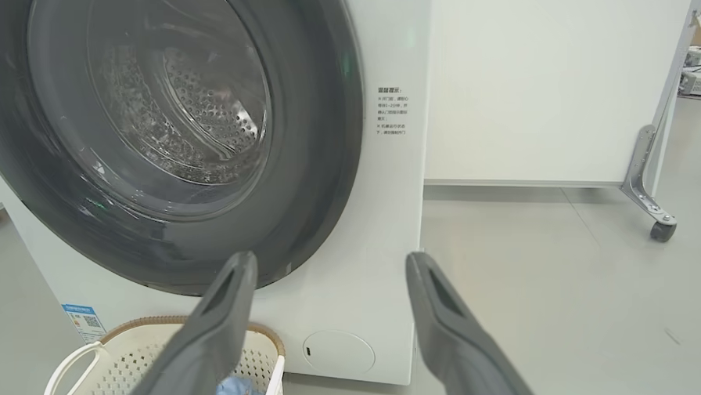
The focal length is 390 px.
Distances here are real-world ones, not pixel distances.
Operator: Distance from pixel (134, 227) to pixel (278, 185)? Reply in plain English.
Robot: The distance of pixel (278, 185) from pixel (134, 227) is about 20.9 cm.
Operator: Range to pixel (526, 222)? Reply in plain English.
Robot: The depth of pixel (526, 222) is 103.1 cm.
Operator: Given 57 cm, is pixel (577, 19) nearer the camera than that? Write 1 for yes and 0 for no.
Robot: 0
